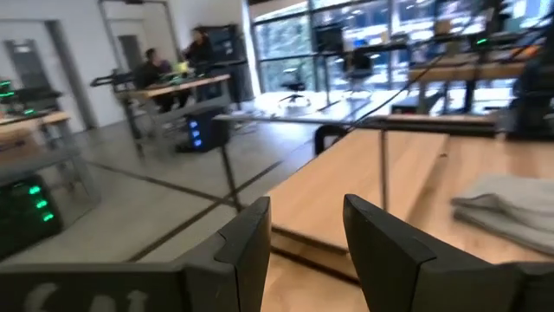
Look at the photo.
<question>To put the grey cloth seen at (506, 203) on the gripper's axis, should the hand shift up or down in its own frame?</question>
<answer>down</answer>
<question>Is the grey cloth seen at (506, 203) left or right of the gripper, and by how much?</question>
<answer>right by 27.2 centimeters</answer>
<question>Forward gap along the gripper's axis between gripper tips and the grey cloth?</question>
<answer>21.1 centimeters</answer>
